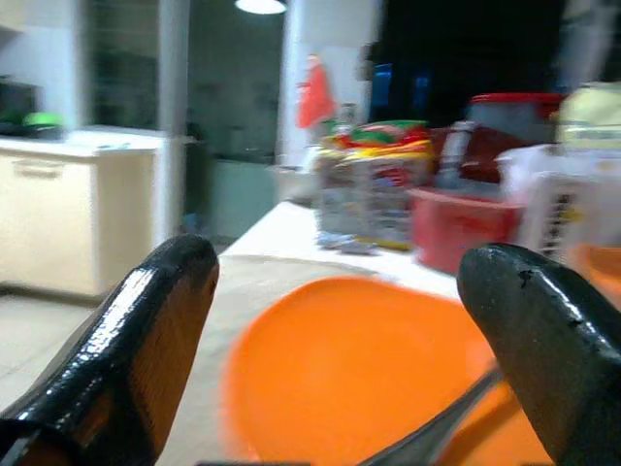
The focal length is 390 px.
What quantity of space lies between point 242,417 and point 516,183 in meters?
0.364

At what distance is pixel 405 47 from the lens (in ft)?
2.767

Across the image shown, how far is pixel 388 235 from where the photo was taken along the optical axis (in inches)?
20.22

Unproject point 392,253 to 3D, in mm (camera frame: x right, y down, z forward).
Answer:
(103, 34, 494)

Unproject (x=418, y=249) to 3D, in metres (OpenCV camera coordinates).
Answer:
(0.127, 0.026, 0.457)

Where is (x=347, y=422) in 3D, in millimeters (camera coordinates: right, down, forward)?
(16, 86, 170)

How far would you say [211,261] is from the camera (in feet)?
0.315

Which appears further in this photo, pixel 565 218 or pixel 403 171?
pixel 403 171

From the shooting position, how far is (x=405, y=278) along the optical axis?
0.409 meters

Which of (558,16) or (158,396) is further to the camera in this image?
(558,16)

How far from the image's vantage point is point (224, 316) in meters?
0.279

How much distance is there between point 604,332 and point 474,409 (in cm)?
14.3

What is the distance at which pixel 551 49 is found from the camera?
0.822 metres

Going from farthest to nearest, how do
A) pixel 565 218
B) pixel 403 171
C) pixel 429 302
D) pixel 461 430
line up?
pixel 403 171 > pixel 565 218 > pixel 429 302 > pixel 461 430

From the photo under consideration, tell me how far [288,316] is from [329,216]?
0.947ft

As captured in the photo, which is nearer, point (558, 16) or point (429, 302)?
point (429, 302)

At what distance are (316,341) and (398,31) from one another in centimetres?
79.5

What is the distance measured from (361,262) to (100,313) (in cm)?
39.7

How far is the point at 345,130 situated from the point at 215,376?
19.17 inches

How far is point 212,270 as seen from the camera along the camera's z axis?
0.097 m

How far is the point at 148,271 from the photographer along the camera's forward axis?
0.241ft

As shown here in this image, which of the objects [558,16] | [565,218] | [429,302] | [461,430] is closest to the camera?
[461,430]

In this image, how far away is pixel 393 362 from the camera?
22.6 centimetres
